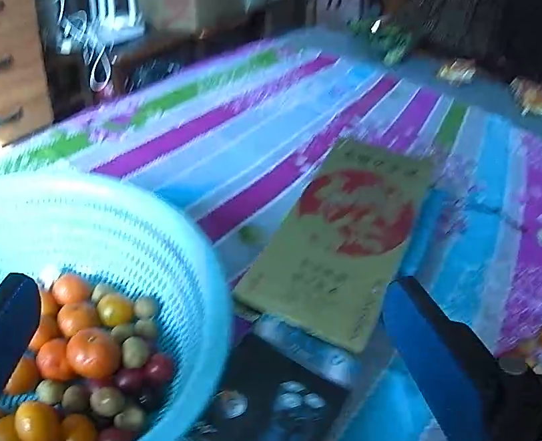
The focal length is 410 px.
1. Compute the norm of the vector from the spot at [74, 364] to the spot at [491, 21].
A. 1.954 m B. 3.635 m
A
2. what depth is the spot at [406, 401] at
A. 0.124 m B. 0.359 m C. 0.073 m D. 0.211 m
B
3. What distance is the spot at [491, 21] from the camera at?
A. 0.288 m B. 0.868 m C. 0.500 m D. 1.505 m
D
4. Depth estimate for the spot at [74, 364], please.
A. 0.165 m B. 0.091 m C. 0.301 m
C
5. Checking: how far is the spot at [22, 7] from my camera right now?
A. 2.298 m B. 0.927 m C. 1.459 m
B
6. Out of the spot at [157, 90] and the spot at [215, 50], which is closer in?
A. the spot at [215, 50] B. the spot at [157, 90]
B
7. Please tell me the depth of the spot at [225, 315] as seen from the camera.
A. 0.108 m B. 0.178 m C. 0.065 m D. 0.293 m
D
